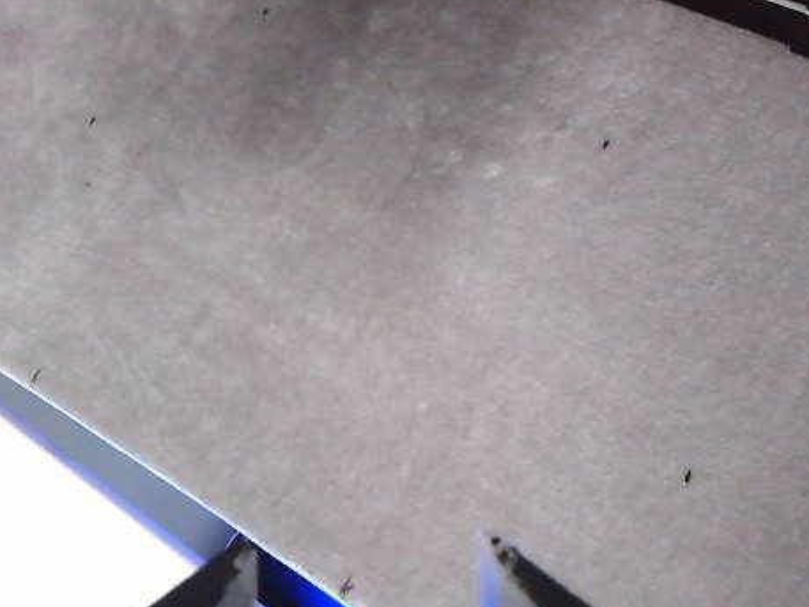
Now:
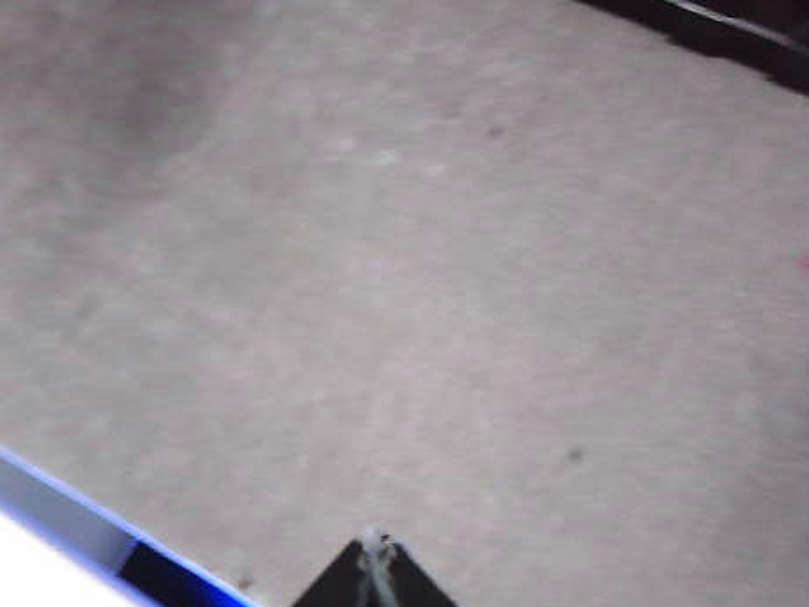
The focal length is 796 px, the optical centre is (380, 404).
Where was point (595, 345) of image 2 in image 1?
[708, 362]
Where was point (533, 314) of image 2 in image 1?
[643, 328]
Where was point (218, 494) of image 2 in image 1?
[321, 499]
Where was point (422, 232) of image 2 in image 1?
[529, 245]
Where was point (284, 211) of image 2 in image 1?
[391, 223]
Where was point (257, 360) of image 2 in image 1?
[362, 369]
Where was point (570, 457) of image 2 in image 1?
[680, 477]
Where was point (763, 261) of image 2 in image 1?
out of view
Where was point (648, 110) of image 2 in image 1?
[770, 121]
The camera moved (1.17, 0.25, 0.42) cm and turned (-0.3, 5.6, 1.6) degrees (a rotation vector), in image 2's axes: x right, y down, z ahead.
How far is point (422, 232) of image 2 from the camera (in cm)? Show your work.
In image 1: (529, 245)
Lens distortion: small
Without the rotation = (529, 245) rotated by (0.3, -5.6, -1.6) degrees = (445, 240)
Disparity in x = 445 − 422 = 23 px
Pixels from centre = 445 − 380 = 65 px
Depth = (focal length × move right − pixels from centre × move ahead) ÷ disparity = (796 × 1.17 − 65 × 0.42) ÷ 23 = (931.32 − 27.3) ÷ 23 = 904.02 ÷ 23 = 39.3 cm
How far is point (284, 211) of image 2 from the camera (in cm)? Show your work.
In image 1: (391, 223)
Lens distortion: small
Without the rotation = (391, 223) rotated by (0.3, -5.6, -1.6) degrees = (308, 219)
Disparity in x = 308 − 284 = 24 px
Pixels from centre = 308 − 380 = -72 px
Depth = (focal length × move right − pixels from centre × move ahead) ÷ disparity = (796 × 1.17 − (-72) × 0.42) ÷ 24 = (931.32 − (-30.24)) ÷ 24 = 961.56 ÷ 24 = 40.1 cm
